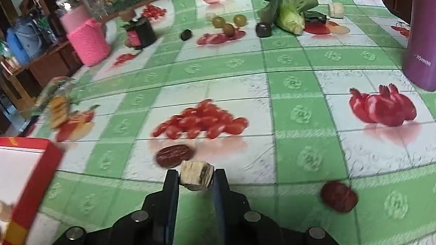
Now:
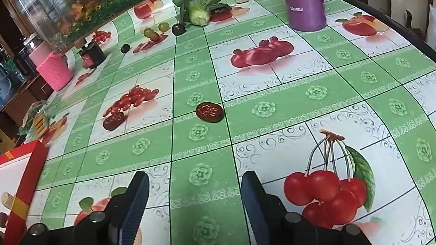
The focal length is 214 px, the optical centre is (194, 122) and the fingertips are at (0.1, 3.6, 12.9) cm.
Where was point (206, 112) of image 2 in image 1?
[336, 194]
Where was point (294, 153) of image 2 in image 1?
out of view
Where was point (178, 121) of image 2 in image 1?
[285, 193]
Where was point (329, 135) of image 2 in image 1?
out of view
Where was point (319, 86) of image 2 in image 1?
out of view
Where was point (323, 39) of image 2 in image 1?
out of view
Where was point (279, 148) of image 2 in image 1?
out of view
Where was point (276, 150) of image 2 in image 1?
out of view
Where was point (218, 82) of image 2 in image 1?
[339, 139]
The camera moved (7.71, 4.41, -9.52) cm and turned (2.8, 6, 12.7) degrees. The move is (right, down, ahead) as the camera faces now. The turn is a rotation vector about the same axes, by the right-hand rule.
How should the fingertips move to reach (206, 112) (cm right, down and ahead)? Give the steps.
Match in image 1: (336, 194)
Lens distortion: too large to triangulate
Depth ~ 20.8 cm
Right of the camera = (x - centre x) * depth / focal length = (206 - 194) * 20.8 / 214 = 1.2 cm
Down from the camera = (y - centre y) * depth / focal length = (112 - 122) * 20.8 / 214 = -1.0 cm
Offset = (right, down, depth) - fingertips = (1.2, -1.0, 20.8) - (0.1, 3.6, 12.9) = (1.1, -4.6, 7.9) cm
Between the fingers? no
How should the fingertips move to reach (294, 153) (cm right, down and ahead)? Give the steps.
Match in image 1: out of view, so can't triangulate
Depth ~ 15.2 cm
Right of the camera ~ 7.8 cm
Down from the camera ~ 2.4 cm
Offset = (right, down, depth) - fingertips = (7.8, 2.4, 15.2) - (0.1, 3.6, 12.9) = (7.7, -1.2, 2.3) cm
Between the fingers? no
